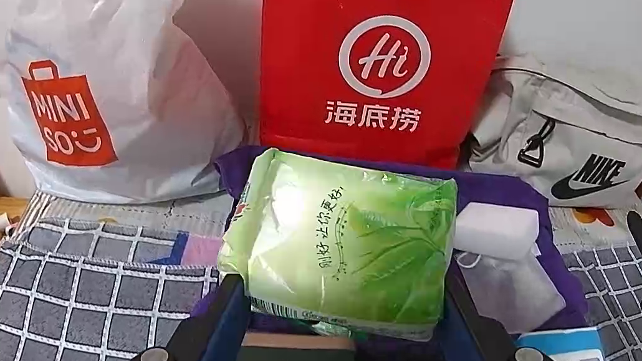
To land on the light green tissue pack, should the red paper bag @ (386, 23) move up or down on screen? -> Down
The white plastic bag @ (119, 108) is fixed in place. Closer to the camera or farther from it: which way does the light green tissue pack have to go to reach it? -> Farther
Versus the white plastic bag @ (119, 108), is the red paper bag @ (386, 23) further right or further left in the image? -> Right
